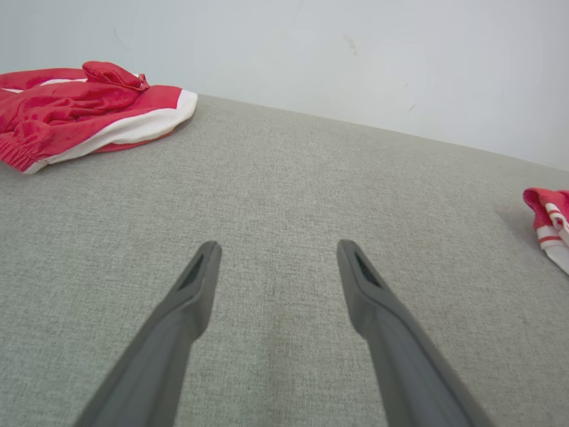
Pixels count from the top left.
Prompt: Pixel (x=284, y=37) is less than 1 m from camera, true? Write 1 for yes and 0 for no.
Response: 1

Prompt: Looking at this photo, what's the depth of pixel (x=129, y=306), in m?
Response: 0.150 m

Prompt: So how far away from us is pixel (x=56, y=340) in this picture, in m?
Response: 0.132 m

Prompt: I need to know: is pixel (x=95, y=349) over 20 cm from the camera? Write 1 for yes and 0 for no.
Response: 0

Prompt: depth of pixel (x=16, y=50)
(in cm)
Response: 51.1 cm

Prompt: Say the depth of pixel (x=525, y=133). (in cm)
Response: 64.0 cm

